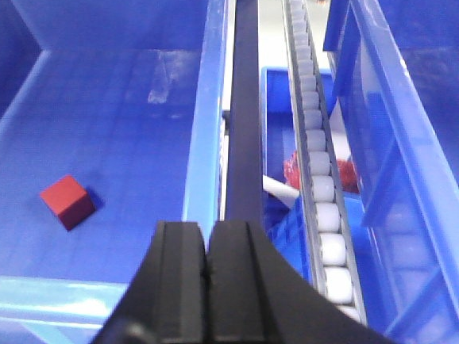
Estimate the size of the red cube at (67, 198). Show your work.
True size ≈ 4.8 cm
Edges: (55, 183), (83, 220)
Size in pixels = sqrt((83 - 55)^2 + (220 - 183)^2) = 46 px
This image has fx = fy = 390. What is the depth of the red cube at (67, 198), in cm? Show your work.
Depth = focal length * true size / size in pixels = 390 * 4.8 / 46 = 40.7 cm
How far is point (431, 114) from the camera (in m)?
0.512
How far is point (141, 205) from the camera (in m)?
0.422
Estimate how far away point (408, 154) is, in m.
0.251
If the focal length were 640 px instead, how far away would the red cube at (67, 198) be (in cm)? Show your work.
Depth = focal length * true size / size in pixels = 640 * 4.8 / 46 = 66.8 cm
